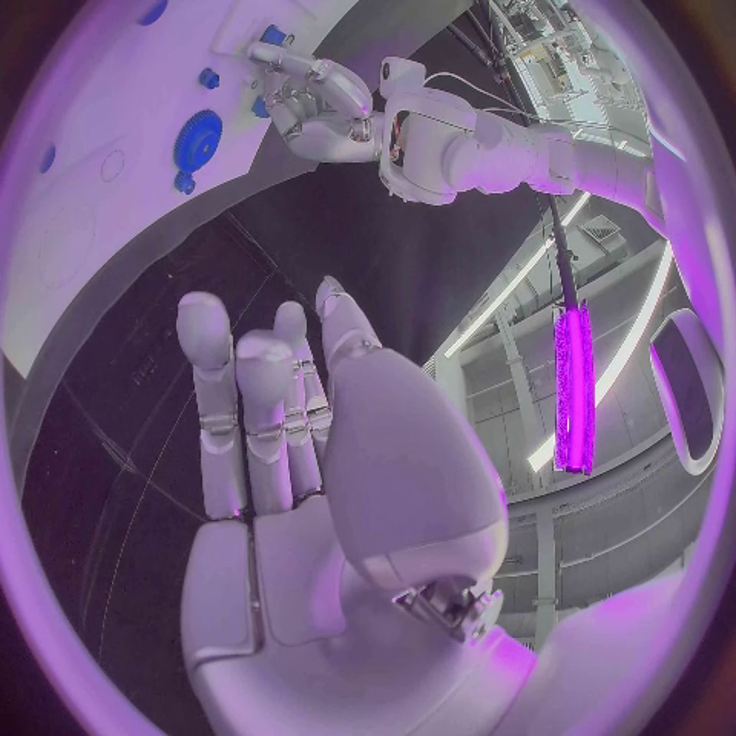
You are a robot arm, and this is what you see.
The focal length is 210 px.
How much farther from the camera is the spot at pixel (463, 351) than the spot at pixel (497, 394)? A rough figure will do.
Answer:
Approximately 53 centimetres.
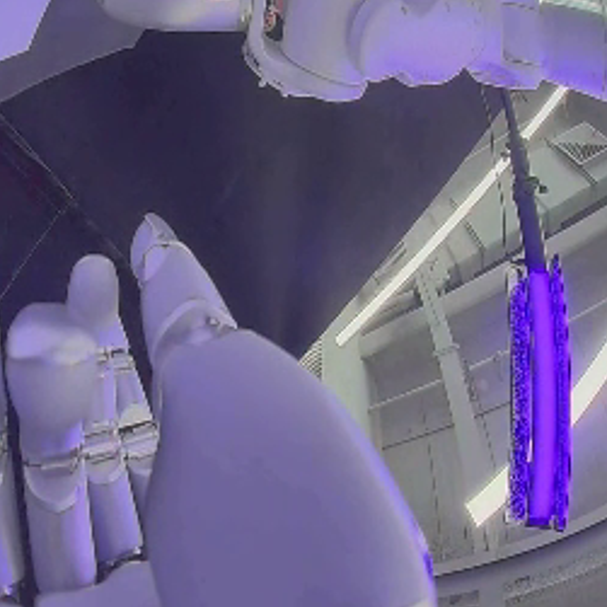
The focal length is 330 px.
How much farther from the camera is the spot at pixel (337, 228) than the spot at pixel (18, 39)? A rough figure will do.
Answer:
Approximately 111 centimetres.
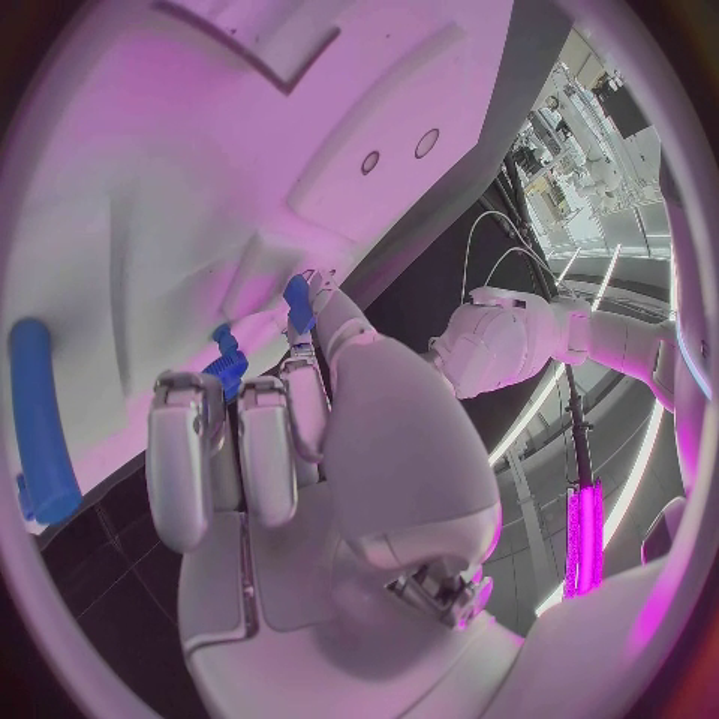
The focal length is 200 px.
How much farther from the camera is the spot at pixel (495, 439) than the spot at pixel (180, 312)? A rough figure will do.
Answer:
Approximately 102 centimetres.
